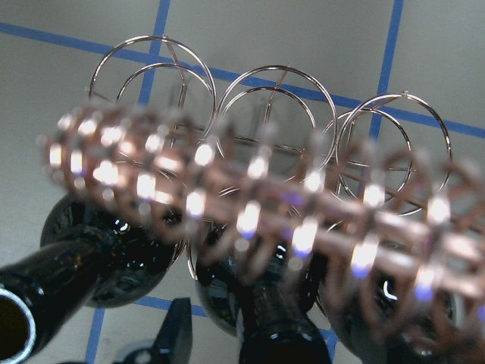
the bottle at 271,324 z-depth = 117 mm
